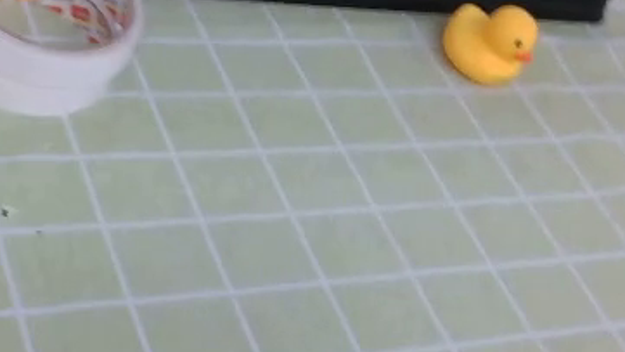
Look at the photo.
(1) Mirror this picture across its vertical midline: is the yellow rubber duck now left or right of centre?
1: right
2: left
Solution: 2: left
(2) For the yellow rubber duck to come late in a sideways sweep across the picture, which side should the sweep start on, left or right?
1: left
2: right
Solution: 1: left
